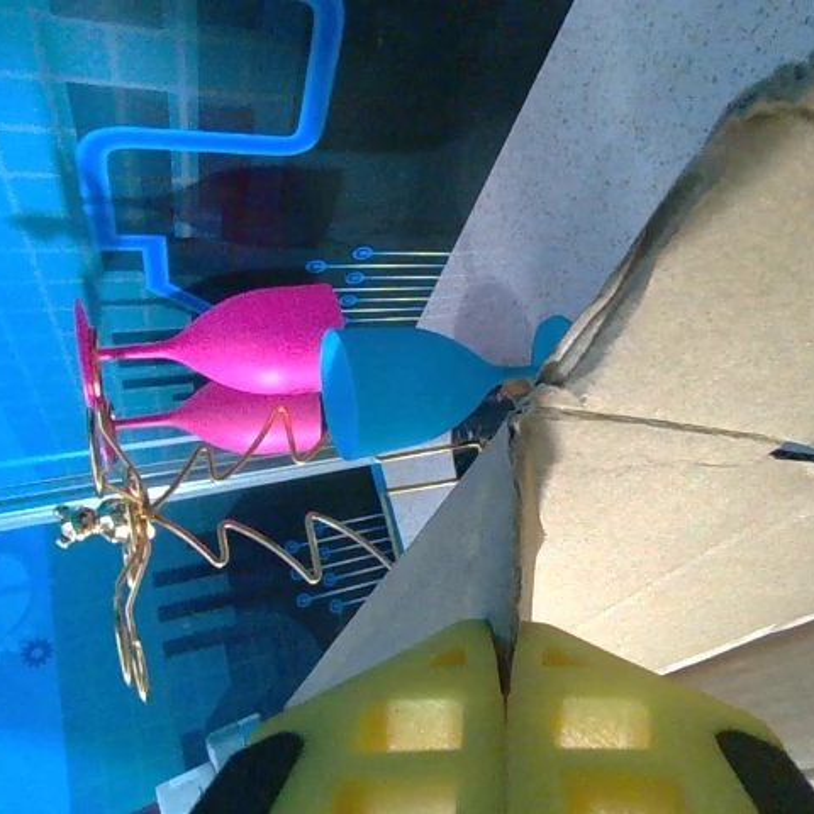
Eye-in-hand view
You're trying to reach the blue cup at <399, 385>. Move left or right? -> left
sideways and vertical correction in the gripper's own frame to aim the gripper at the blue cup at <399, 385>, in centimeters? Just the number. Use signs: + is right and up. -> [-6.2, -8.9]
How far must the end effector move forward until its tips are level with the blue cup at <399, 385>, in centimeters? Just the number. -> 29.6
